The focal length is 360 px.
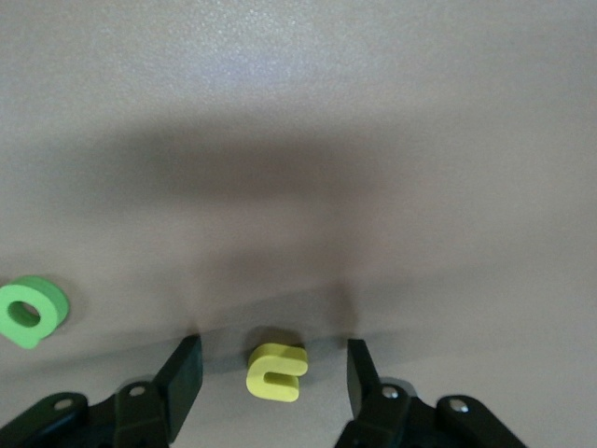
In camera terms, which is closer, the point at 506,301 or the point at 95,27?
the point at 95,27

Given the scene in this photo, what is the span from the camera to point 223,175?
0.425 ft

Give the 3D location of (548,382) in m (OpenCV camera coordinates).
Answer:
(0.119, 0.075, 0.172)

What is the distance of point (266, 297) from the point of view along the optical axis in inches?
5.76

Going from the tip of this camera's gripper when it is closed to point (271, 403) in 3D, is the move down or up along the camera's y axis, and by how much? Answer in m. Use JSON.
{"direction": "down", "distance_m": 0.022}

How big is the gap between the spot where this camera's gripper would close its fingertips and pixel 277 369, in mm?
15

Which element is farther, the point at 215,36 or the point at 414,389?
the point at 414,389

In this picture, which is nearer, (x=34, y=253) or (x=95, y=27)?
(x=95, y=27)

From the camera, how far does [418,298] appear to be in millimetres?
152

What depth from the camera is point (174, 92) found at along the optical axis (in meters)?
0.120

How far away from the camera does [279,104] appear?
123 millimetres

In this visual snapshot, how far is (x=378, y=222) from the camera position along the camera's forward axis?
0.458 ft

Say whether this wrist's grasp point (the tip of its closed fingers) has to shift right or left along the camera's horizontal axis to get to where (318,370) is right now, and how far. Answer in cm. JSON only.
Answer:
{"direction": "right", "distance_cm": 1.9}

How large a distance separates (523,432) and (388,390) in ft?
0.401

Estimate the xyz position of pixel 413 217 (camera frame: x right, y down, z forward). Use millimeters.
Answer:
(44, -3, 140)

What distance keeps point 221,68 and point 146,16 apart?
0.088 ft

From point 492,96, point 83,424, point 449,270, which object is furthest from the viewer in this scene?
point 449,270

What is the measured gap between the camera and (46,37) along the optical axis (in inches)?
4.41

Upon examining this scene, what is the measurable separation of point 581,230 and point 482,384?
0.082 meters

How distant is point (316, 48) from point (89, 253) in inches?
4.36

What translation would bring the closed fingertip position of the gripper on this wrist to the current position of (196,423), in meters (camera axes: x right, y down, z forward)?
(-0.037, 0.031, 0.001)

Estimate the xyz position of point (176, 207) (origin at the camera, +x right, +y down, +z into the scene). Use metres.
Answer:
(-0.045, -0.007, 0.132)

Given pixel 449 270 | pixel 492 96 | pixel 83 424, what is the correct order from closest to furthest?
pixel 83 424 < pixel 492 96 < pixel 449 270

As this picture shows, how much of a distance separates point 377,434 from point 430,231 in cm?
8.0

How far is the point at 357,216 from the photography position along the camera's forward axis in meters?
0.138

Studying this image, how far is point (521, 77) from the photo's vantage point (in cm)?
12.6

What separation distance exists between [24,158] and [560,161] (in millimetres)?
195
